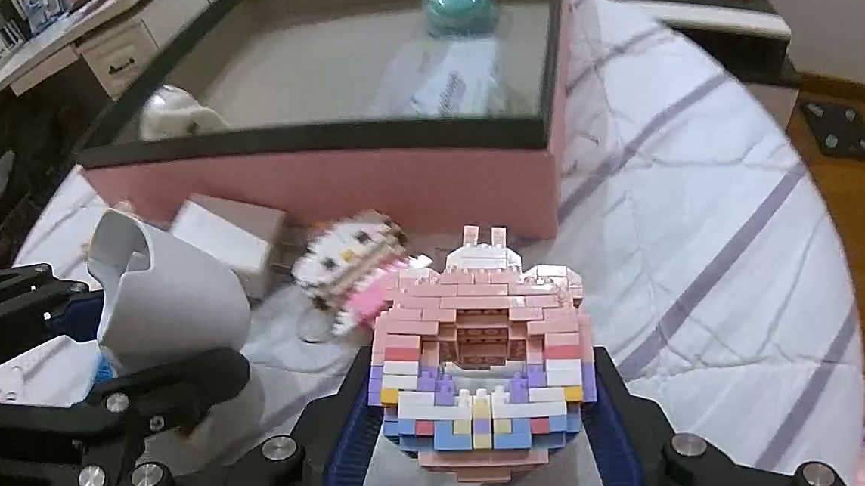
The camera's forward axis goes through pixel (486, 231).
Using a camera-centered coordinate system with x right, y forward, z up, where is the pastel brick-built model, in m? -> (0.001, 0.104, -0.024)
